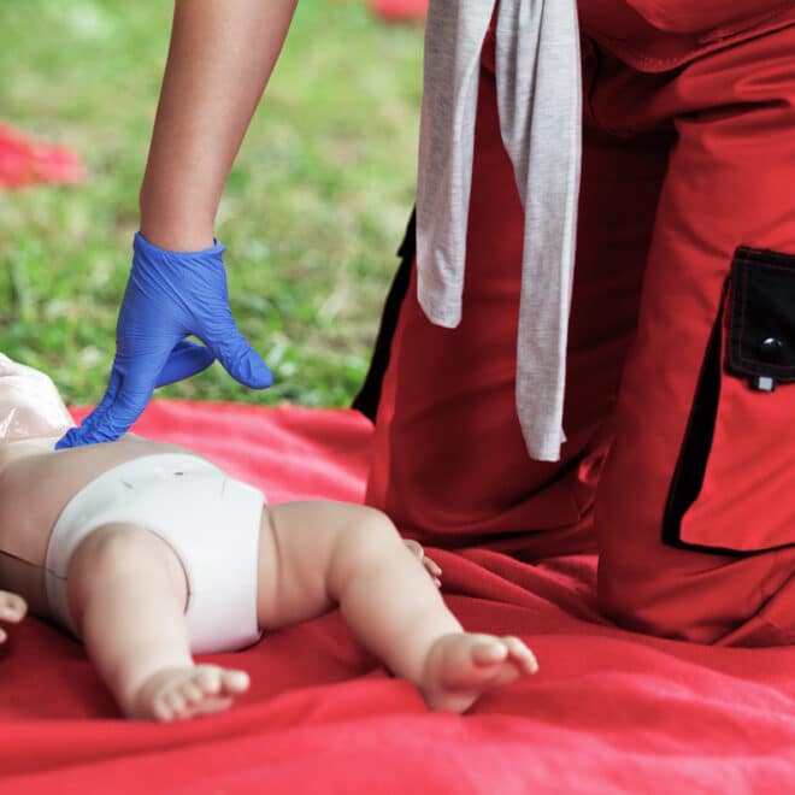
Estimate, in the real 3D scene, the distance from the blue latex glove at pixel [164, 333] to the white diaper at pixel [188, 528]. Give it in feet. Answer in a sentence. As the crow flies, the blue latex glove at pixel [164, 333] to the white diaper at pixel [188, 528] is 0.6 feet.
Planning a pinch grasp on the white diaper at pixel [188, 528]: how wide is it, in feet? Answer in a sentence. The span of the white diaper at pixel [188, 528] from edge to edge is 0.5 feet.
